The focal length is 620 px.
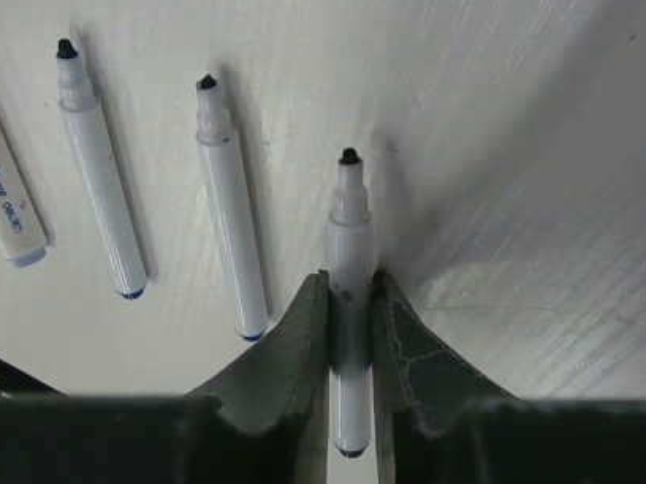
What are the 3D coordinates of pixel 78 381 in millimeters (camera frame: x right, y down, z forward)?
(-111, 63, 290)

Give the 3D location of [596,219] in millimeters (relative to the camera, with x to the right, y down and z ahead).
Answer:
(50, -4, 110)

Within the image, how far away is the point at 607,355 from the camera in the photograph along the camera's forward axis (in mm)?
134

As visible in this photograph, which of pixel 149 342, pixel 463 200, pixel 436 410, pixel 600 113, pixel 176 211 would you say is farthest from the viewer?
pixel 149 342

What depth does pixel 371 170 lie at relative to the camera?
0.411ft

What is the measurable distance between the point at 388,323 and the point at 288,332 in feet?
0.058

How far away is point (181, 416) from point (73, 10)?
11.6 cm

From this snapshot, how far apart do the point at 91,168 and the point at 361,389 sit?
8.4 cm

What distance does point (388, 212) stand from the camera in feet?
0.431

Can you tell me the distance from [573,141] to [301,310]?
0.057m

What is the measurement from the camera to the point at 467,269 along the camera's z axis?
134mm

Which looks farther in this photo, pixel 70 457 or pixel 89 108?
pixel 89 108

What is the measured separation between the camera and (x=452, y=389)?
0.079 m

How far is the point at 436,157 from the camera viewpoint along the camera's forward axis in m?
0.116

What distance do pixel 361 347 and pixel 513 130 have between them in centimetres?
6.0

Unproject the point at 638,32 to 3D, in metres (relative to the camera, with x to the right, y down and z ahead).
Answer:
(0.046, -0.030, 0.085)

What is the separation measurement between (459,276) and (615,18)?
66 mm

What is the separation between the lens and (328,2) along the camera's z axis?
0.103m

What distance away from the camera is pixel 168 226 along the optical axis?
6.72 inches

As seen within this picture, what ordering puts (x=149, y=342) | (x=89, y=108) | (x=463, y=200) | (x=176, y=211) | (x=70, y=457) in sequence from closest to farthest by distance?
(x=70, y=457)
(x=463, y=200)
(x=89, y=108)
(x=176, y=211)
(x=149, y=342)

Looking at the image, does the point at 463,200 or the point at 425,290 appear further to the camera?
the point at 425,290

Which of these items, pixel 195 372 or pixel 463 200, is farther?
pixel 195 372

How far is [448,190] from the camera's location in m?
0.120
